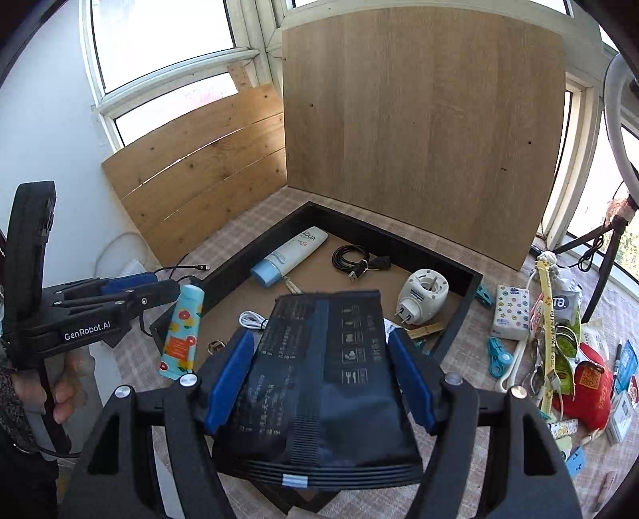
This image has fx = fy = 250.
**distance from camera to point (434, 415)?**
6.0 cm

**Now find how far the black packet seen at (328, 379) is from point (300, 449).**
3.4 cm

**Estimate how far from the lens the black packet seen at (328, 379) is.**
9.5 cm

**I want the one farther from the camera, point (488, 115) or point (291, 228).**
point (291, 228)

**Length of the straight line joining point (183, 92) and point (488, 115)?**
58.3 cm

